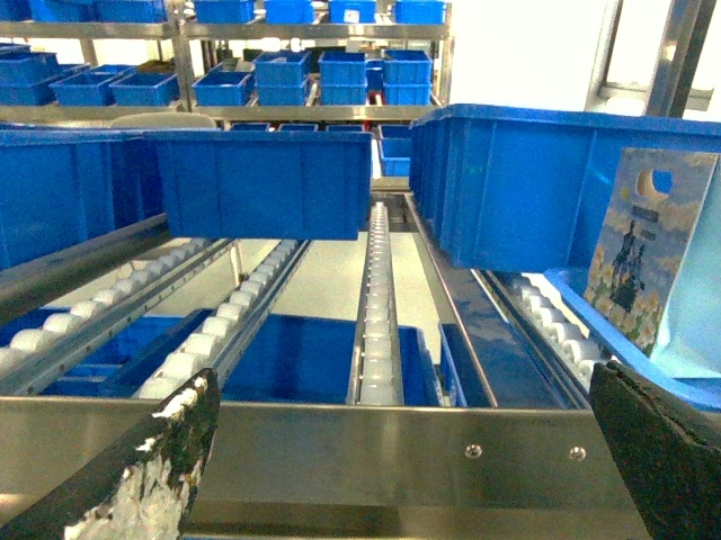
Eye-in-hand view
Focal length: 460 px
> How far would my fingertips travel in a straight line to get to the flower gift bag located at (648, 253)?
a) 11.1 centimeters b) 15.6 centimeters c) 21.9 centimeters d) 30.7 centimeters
d
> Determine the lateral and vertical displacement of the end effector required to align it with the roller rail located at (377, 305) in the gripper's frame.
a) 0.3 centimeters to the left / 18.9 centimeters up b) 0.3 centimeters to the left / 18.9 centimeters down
b
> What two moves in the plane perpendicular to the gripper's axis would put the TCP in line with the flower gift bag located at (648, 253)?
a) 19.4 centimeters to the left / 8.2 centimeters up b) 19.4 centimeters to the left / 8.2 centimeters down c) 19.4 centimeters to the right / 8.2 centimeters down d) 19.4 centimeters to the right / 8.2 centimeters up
c
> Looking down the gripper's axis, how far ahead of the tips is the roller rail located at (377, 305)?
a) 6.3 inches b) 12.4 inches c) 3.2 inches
b
